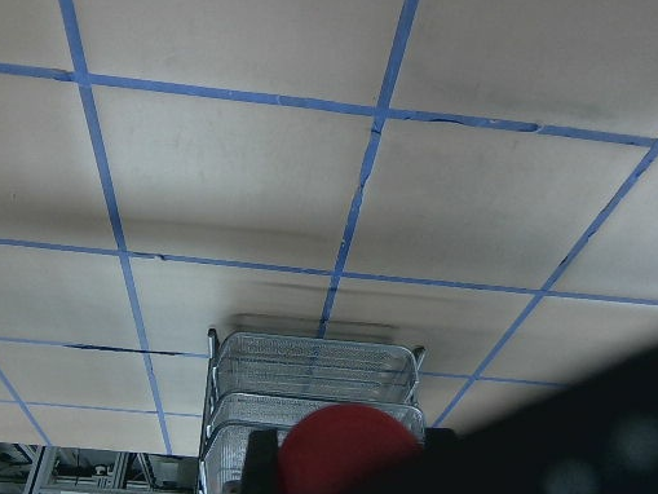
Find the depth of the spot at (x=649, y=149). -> Roughly 52.1 cm.
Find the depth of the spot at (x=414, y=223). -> Roughly 60.5 cm.
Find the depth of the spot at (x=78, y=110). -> Roughly 49.1 cm.
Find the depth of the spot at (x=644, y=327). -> Roughly 76.3 cm.
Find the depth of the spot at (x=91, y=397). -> Roughly 98.8 cm.
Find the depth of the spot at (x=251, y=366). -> Roughly 78.4 cm.
